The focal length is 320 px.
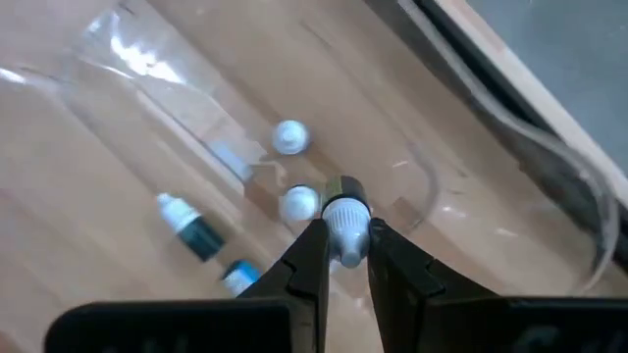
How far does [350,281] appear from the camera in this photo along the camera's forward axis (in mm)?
207

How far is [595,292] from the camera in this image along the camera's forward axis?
0.208 meters

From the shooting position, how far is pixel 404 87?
0.198m

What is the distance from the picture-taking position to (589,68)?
20.0 centimetres

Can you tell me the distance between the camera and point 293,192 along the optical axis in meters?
0.167

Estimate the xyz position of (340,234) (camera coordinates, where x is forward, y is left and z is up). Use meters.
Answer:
(0.097, -0.007, -0.018)

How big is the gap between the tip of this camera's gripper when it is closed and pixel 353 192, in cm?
1.6

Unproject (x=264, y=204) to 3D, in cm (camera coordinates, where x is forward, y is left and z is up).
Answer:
(20.3, 3.4, -1.7)

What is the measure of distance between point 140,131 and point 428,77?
183 mm

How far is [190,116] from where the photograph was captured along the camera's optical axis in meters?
0.198

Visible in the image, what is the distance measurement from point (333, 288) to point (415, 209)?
0.243 feet

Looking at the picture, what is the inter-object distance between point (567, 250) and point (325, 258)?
0.209 metres

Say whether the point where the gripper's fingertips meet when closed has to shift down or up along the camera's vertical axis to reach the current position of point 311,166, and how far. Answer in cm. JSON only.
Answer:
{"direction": "up", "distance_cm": 2.6}

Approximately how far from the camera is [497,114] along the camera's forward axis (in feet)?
0.630

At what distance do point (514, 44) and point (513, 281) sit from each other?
0.502 ft

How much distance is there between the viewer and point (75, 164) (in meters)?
0.200

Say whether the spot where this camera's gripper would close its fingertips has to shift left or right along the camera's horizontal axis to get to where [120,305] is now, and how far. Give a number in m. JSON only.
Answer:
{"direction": "left", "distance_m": 0.033}

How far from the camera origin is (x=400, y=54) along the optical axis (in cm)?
19.6

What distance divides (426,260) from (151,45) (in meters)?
0.203

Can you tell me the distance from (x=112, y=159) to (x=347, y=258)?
7.04 inches

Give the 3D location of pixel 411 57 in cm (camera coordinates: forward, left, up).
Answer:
(19.6, -5.8, 7.4)

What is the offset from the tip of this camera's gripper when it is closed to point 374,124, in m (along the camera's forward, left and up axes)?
(0.090, -0.024, 0.052)
